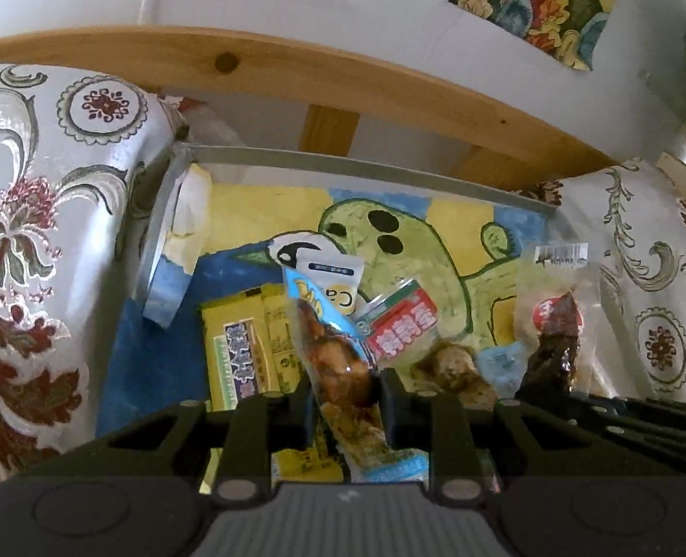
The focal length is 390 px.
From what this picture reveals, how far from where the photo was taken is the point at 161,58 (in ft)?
0.829

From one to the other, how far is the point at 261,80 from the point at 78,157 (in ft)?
0.579

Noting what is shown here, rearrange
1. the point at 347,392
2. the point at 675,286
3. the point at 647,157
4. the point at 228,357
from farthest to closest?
the point at 647,157, the point at 675,286, the point at 228,357, the point at 347,392

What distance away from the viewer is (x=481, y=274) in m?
0.292

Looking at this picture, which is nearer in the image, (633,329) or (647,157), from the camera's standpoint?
(633,329)

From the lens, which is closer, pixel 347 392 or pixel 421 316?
pixel 347 392

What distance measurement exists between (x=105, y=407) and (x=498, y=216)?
0.335 meters

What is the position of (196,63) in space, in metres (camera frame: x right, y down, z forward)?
(-0.123, -0.180, 0.266)

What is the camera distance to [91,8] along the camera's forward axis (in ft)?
0.786

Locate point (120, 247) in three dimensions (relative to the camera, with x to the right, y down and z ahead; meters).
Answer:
(-0.124, -0.018, 0.187)

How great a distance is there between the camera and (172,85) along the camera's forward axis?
27.2cm

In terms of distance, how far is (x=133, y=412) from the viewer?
138mm

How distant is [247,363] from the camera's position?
0.179 m

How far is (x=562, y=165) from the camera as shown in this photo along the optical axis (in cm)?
40.9

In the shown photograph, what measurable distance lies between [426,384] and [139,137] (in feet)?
0.773

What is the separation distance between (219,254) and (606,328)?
313 mm

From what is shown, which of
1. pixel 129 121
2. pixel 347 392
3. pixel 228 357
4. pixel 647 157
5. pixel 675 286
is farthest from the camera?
pixel 647 157

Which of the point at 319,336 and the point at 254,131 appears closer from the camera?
the point at 319,336

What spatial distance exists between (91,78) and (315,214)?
7.90 inches

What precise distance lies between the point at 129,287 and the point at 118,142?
0.296ft

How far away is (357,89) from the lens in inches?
12.42

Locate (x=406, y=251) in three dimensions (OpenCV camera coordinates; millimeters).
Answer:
(47, -20, 283)

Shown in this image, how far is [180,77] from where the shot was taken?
26.9cm
